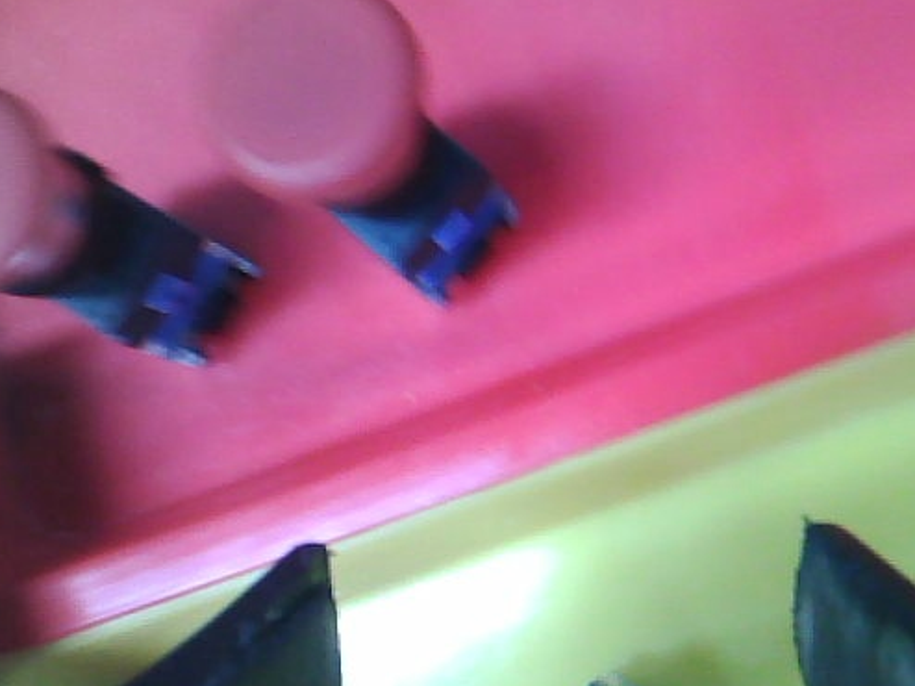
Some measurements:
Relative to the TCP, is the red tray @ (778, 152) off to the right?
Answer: yes
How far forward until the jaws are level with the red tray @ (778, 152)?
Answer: 4.9 in
